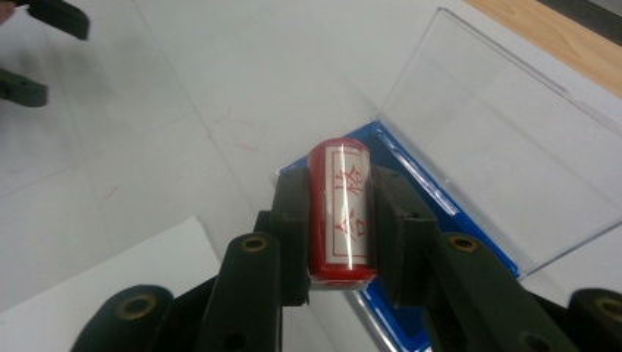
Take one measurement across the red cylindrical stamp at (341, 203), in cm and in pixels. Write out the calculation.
Real span ≈ 4.4 cm
Opposite edges: (341, 138), (341, 288)
Apparent span = 288 - 138 = 150 px
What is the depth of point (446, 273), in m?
0.064
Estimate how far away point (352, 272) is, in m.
0.084
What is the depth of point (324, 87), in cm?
27.6
